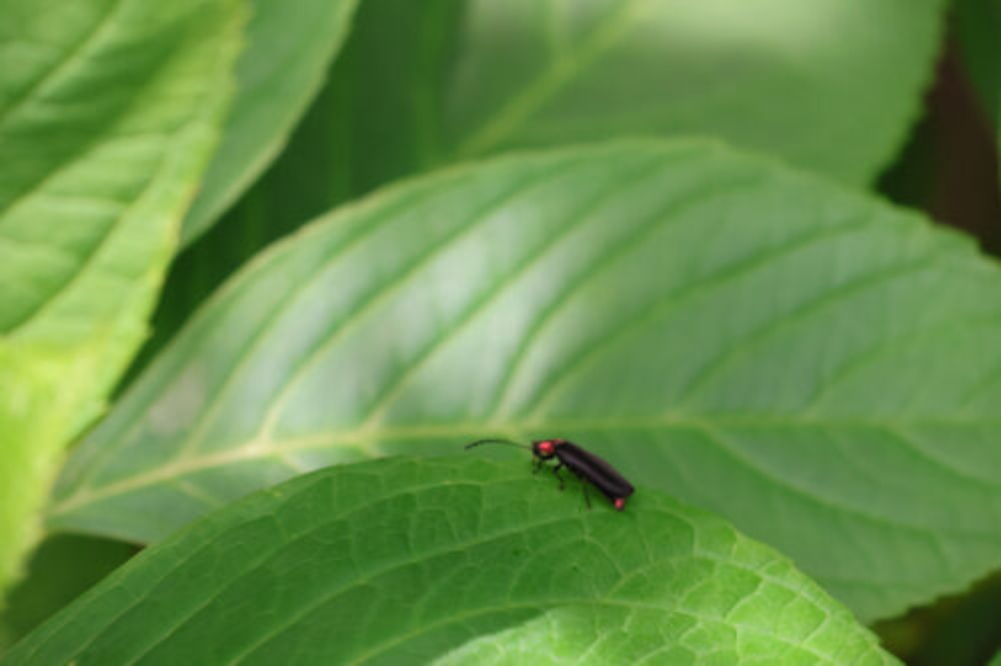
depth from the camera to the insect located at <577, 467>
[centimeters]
Approximately 12 centimeters.

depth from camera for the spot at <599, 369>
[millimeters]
Approximately 135 millimeters.

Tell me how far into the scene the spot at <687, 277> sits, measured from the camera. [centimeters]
Approximately 14 centimeters.

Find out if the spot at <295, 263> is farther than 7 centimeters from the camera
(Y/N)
Y.

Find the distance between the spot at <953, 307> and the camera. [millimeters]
Approximately 137 millimeters.

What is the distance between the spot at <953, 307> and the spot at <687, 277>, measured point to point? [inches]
Approximately 1 inch.

